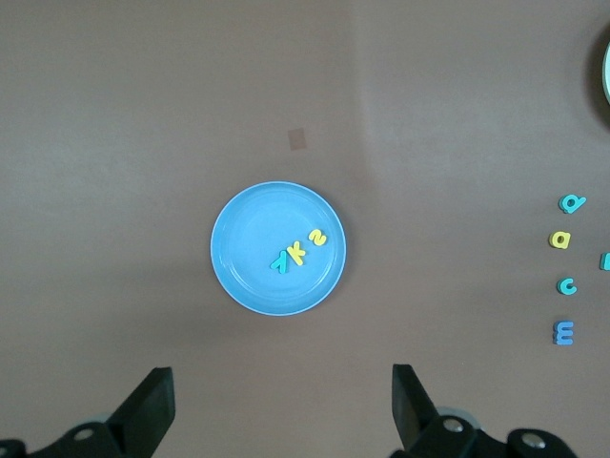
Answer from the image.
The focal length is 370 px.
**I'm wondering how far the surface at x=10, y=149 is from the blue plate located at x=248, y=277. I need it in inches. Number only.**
16.1

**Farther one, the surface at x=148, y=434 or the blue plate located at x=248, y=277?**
blue plate located at x=248, y=277

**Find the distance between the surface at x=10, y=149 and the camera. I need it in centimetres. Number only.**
55.6

